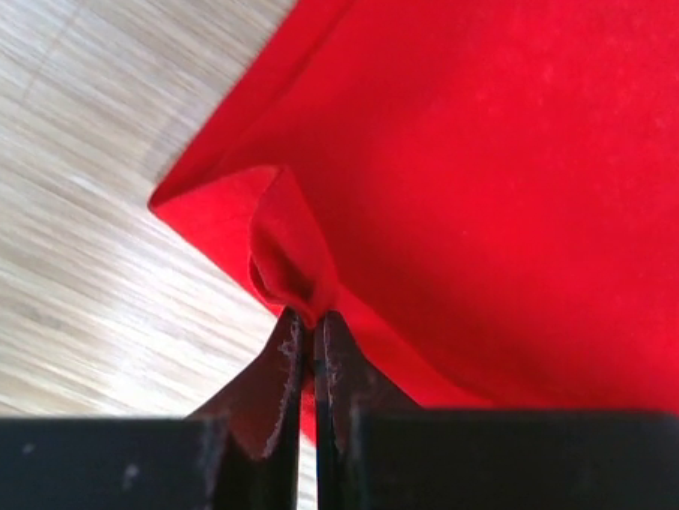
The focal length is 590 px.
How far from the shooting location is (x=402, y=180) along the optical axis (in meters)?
0.210

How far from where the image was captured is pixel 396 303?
237mm

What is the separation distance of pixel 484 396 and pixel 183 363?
5.28 inches

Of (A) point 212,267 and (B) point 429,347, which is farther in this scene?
(B) point 429,347

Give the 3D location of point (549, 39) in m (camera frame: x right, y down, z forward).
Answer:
(0.067, -0.068, 0.187)

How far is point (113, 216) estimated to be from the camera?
0.207 meters

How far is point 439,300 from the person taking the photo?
240 millimetres

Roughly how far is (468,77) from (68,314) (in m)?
0.173

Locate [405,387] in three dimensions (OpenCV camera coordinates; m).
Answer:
(0.029, 0.058, 0.260)

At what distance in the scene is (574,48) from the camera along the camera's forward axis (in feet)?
0.619

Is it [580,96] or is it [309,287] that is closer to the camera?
[309,287]

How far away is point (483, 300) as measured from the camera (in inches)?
9.51

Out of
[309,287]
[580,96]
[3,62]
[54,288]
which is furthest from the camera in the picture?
[54,288]

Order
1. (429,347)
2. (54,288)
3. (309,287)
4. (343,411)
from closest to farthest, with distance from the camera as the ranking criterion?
(343,411)
(309,287)
(54,288)
(429,347)

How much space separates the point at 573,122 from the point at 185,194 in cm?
13.7

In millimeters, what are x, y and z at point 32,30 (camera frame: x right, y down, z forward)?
(-92, -67, 172)

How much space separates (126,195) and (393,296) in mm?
108

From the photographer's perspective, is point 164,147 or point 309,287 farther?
point 164,147

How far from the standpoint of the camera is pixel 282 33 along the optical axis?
0.178 m

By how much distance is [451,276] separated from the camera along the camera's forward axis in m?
0.234

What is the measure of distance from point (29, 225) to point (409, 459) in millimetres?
206

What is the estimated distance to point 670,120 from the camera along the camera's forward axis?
0.205m

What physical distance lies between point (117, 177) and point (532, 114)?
5.65 inches
